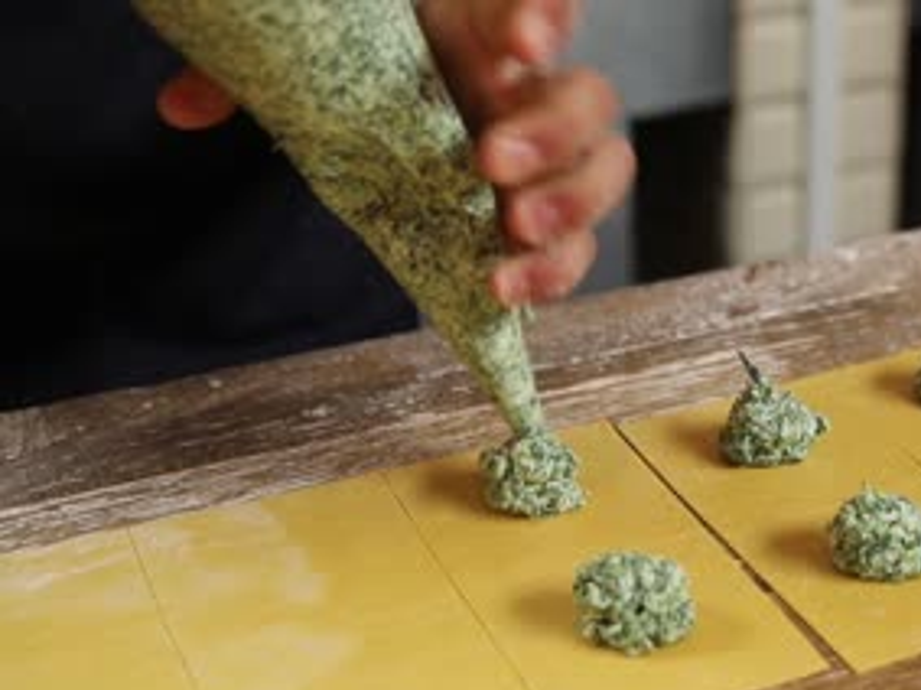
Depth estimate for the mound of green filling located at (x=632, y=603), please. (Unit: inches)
approximately 30.7 inches
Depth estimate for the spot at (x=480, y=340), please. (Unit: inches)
approximately 31.6 inches
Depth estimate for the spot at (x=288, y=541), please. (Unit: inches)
approximately 32.7 inches
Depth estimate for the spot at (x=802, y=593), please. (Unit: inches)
approximately 31.8 inches
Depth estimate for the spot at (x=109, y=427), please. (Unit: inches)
approximately 34.8 inches
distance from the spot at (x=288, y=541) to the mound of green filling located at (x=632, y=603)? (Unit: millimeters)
approximately 108 millimeters
